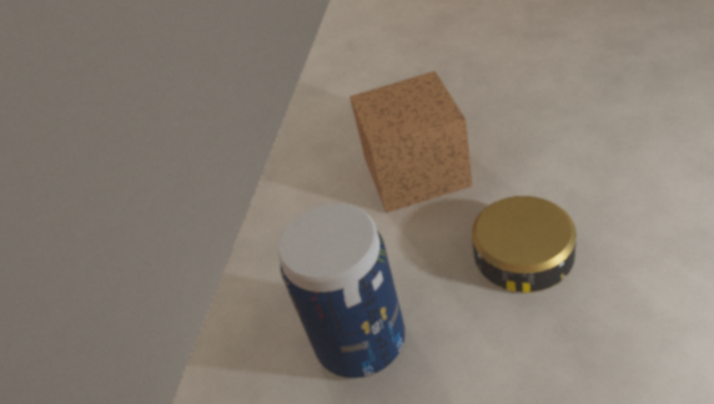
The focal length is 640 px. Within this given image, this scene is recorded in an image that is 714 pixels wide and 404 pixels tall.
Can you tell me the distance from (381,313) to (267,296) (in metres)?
0.154

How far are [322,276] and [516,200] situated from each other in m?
0.217

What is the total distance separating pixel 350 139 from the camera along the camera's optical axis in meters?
0.715

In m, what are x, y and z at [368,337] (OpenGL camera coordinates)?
(0.009, -0.097, -0.467)

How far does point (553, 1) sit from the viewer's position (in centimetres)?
83.5

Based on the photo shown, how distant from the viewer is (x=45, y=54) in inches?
100.51

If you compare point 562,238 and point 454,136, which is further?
point 454,136

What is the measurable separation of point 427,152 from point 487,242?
104 millimetres

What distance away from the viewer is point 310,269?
42.6cm

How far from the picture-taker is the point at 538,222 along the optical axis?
21.07 inches

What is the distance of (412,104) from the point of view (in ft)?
1.959

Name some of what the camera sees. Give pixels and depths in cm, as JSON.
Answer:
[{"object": "box", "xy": [413, 140], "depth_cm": 57.0}, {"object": "jar", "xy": [342, 289], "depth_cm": 43.0}, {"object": "can", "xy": [524, 243], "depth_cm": 52.3}]

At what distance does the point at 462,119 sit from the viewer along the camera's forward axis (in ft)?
1.864

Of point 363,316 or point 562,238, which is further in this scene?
point 562,238

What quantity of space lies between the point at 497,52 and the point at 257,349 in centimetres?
46.3

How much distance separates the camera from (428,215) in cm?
61.3

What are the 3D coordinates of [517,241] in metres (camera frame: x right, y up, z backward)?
(0.132, -0.032, -0.526)

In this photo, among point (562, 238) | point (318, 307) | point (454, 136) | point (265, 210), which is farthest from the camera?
point (265, 210)
